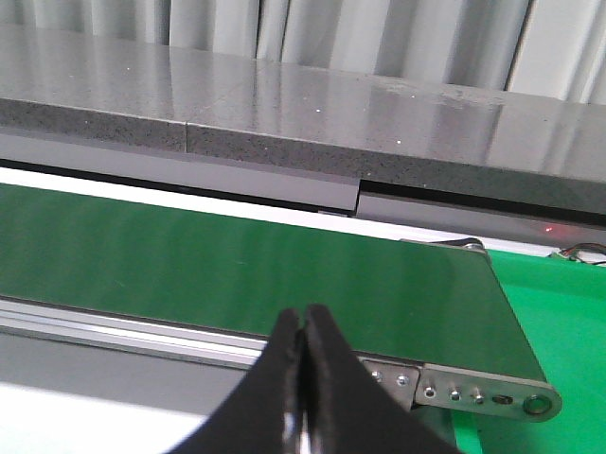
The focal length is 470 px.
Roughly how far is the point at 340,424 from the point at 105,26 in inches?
50.20

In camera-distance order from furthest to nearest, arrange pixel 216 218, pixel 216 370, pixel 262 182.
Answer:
pixel 262 182, pixel 216 218, pixel 216 370

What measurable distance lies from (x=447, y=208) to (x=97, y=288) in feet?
1.43

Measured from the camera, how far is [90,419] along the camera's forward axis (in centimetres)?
30.1

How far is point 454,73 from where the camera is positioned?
1134mm

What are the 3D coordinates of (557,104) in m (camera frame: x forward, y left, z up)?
(1.010, -0.552, 0.240)

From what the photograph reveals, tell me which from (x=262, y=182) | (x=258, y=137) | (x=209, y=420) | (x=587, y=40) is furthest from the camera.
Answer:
(x=587, y=40)

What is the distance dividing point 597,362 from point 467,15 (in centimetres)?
90.0

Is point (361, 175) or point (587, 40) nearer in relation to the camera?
point (361, 175)

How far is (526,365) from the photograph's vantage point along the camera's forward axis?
284 millimetres

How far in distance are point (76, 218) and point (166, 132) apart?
8.61 inches

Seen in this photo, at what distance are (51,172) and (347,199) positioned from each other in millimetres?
397

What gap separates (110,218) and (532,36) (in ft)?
3.34

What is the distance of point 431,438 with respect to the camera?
0.208 ft

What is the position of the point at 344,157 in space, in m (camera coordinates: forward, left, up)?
(0.568, -0.054, 0.072)

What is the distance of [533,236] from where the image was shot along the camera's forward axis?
1.965ft

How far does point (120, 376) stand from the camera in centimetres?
33.4

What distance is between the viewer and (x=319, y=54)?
1145 mm

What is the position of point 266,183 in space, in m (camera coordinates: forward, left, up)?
(0.607, 0.044, 0.042)

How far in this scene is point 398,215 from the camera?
0.61m

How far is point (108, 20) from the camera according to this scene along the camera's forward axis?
1.14 meters

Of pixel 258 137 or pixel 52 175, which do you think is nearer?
pixel 258 137

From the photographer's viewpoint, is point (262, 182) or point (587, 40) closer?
point (262, 182)
